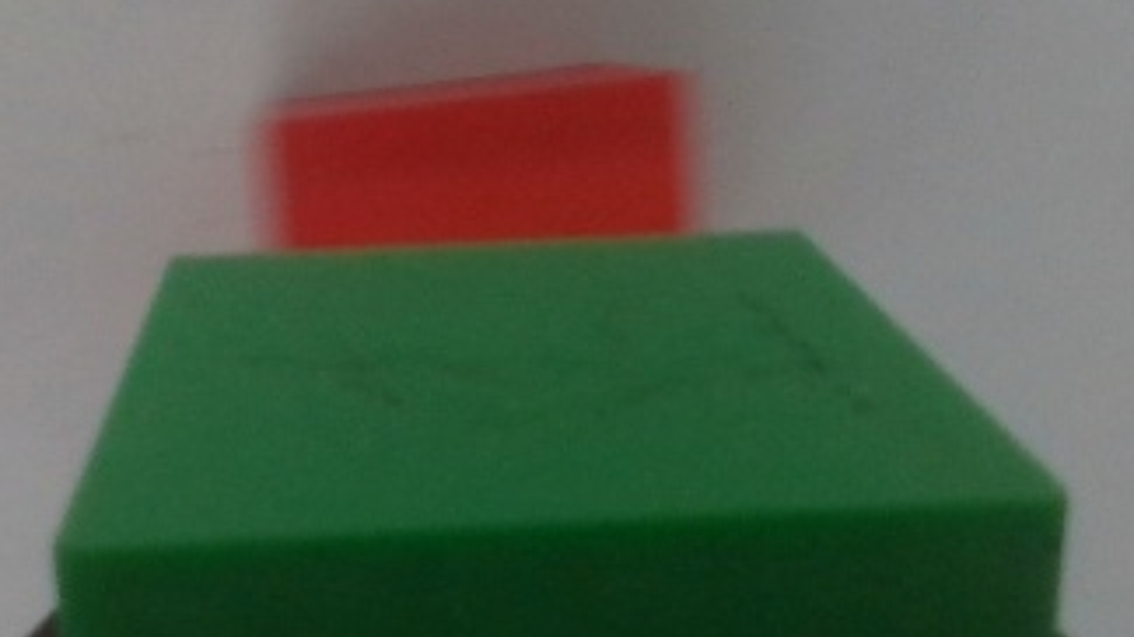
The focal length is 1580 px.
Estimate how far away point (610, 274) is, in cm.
13.5
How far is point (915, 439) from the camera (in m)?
0.10
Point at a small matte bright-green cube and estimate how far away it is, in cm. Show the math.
Position in the image: (561, 554)
Opposite edges: (57, 567), (1058, 567)
Size in the image = 1058 - 57 = 1001 px
Real size: about 5.7 cm
Depth = focal length * real size / size in the image = 1580 * 5.7 / 1001 = 9.0 cm
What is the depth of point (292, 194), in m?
0.18
